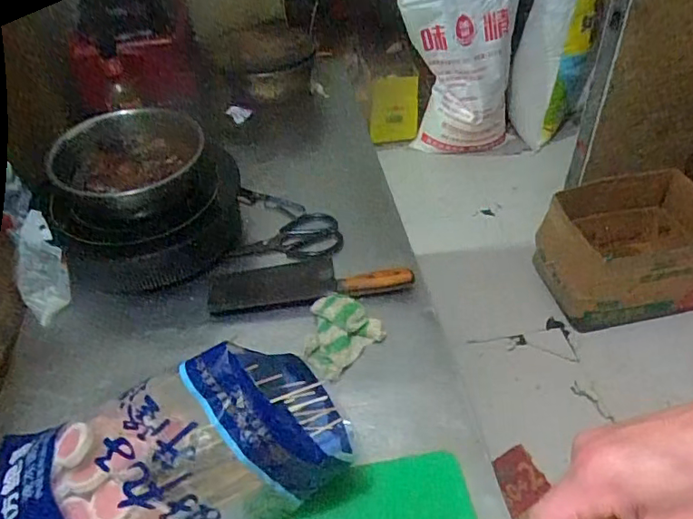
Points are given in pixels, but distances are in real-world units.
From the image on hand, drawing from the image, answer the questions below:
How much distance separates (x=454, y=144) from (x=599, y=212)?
745mm

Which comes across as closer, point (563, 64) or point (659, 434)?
point (659, 434)

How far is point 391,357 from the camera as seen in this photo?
29.93 inches

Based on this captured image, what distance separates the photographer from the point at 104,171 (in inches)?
34.28

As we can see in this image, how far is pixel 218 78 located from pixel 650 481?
1.084 metres

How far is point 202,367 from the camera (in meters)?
0.472

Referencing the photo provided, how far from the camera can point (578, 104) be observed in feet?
7.412

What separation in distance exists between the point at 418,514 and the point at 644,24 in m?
1.352

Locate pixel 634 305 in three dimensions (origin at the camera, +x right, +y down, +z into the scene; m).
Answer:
(0.917, 0.146, 1.746)

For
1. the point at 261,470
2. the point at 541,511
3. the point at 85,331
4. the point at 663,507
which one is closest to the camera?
the point at 663,507

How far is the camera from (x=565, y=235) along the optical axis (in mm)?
1800

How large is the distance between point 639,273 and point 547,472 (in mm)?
696

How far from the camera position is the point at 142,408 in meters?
0.480

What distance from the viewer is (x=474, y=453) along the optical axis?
0.655 metres

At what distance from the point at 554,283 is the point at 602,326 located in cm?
20.0

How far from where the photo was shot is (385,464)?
2.008 ft

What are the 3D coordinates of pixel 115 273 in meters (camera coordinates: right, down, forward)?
(-0.346, 0.021, 0.822)

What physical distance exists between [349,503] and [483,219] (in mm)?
1873

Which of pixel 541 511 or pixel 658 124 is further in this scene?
pixel 658 124

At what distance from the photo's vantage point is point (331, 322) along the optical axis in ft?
2.507

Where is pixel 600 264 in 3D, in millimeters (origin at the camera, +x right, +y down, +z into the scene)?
(829, 16, 1784)

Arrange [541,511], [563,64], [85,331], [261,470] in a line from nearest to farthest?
[541,511], [261,470], [85,331], [563,64]

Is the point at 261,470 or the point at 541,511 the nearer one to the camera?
the point at 541,511
